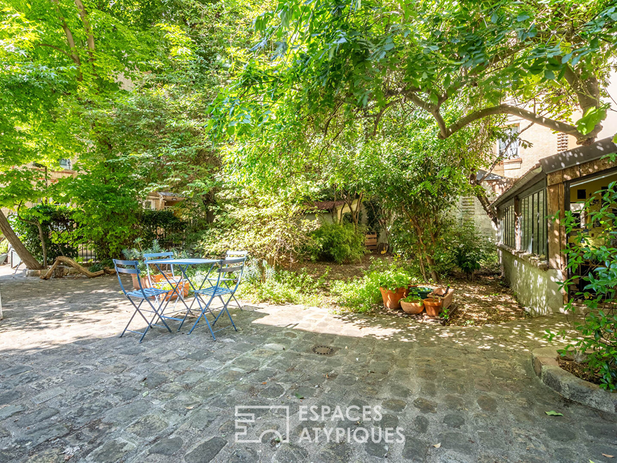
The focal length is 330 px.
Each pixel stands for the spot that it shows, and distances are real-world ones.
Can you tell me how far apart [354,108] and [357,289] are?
11.6 ft

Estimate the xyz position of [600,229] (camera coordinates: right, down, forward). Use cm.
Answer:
(511, -3, 560)

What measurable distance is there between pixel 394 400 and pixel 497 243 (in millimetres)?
9698

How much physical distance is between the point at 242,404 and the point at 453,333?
3.33m

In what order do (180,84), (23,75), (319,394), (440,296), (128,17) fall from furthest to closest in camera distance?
(128,17)
(180,84)
(23,75)
(440,296)
(319,394)

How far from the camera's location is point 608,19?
92.0 inches

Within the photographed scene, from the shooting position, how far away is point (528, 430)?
2.39 metres

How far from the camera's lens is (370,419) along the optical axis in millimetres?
2578

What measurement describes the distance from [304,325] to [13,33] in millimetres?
10980

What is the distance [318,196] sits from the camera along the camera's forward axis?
30.5 feet

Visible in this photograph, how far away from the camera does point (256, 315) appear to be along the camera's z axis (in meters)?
5.77

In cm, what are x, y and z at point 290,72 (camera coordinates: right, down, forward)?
(-18, -162, 338)

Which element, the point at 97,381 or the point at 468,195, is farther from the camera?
the point at 468,195

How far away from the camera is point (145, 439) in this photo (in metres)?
2.37

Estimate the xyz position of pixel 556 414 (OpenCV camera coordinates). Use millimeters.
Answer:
(1982, 1464, 2568)

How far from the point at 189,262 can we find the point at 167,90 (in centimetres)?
718

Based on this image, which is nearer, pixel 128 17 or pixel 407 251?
pixel 407 251

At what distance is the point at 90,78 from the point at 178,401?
11.5m

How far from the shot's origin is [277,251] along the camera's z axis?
8.03 metres

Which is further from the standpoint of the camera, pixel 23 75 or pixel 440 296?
pixel 23 75

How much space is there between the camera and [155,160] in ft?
31.9

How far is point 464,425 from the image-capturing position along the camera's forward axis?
97.2 inches

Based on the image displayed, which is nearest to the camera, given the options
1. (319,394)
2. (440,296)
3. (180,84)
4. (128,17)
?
(319,394)
